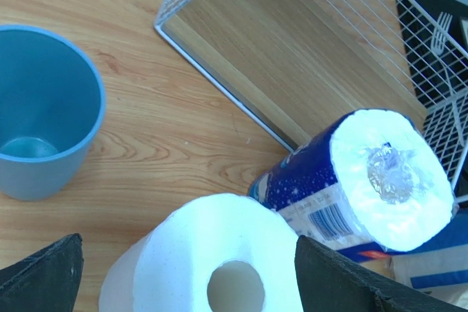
Q1. Sweeping the blue-label roll located at (354, 181) closer to the plain white roll located at (224, 299): fingers go on which side of the blue-label roll located at (354, 181), right or left, in the camera view?
A1. right

Q2. From the camera's view, which way would the blue cup located at (21, 115) have to be slid to move it away from the gripper, right or left?
A2. left

Q3. If I tell the robot to shift its gripper leftward in the camera frame, will that help it reach the blue-label roll located at (354, 181)?
A3. no

Q4. Looking through the wrist camera, on which side of the gripper would you find the blue cup located at (21, 115): left or right?
A4. left

